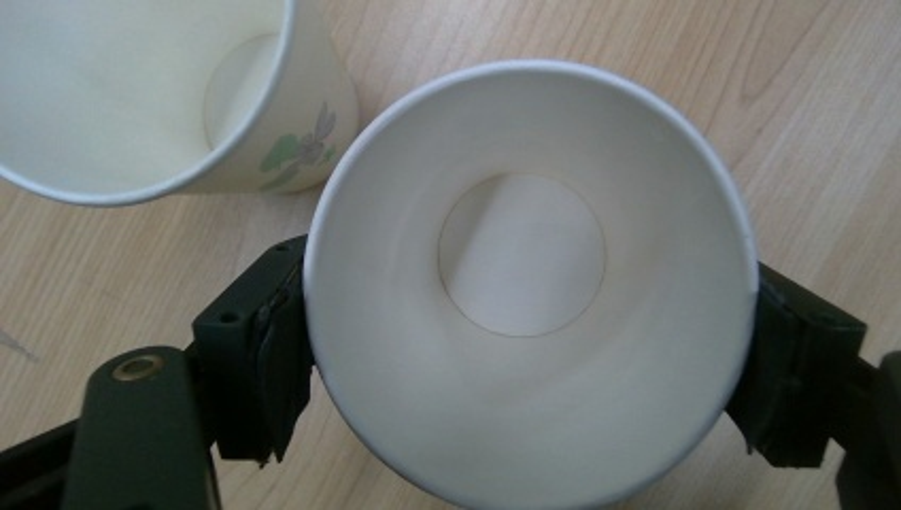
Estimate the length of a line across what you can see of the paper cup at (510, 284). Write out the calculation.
Actual span ≈ 7.3 cm
Edge pixels: (304, 284), (755, 284)
Apparent span = 755 − 304 = 451 px
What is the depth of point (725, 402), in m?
0.074
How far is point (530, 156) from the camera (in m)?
0.113
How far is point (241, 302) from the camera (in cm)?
6.8
